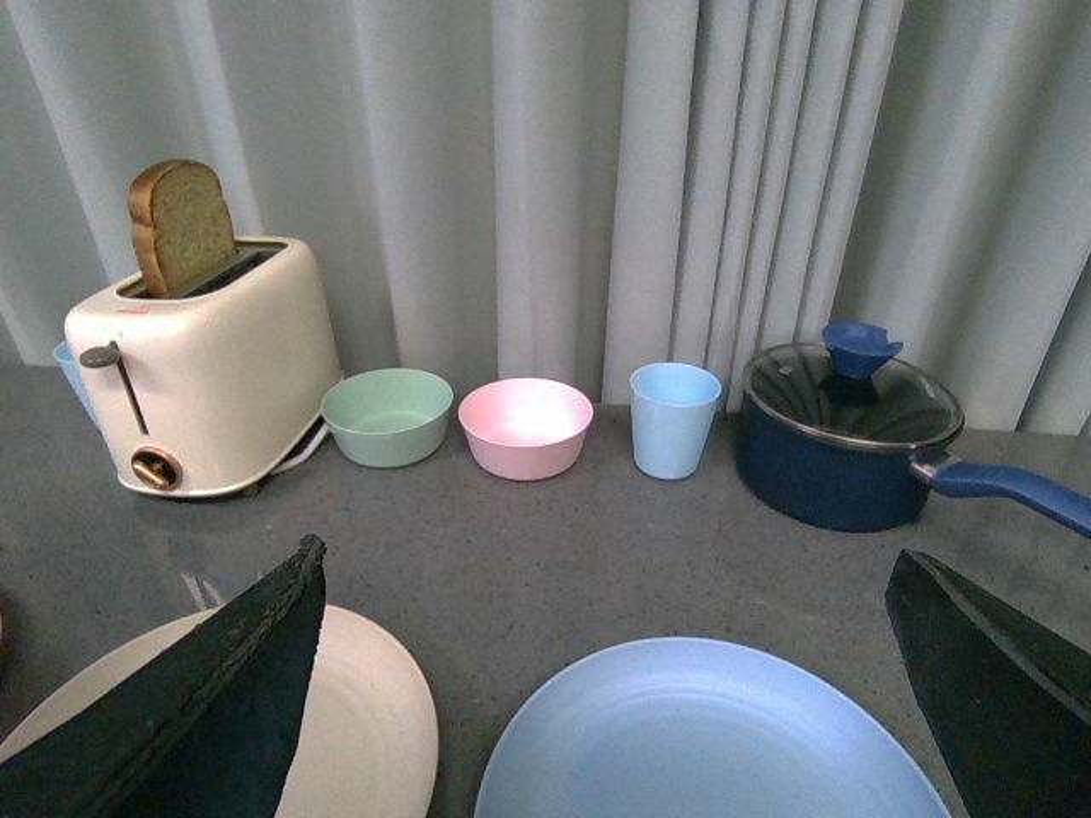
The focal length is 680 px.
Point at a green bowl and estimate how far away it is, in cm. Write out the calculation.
Pixel: (384, 416)
Edges: (324, 418), (447, 418)
Apparent size = 447 − 324 = 123 px
Real size ≈ 10.8 cm
Depth = focal length × real size ÷ apparent size = 680 × 10.8 ÷ 123 = 59.7 cm
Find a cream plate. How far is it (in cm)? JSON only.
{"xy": [369, 737], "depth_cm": 35.9}
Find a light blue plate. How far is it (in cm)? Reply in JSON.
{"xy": [679, 728], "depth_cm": 37.3}
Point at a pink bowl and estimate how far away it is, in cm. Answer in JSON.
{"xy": [524, 425], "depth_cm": 63.3}
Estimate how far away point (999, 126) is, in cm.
52.2
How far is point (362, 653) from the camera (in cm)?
39.0
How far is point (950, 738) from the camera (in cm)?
8.7
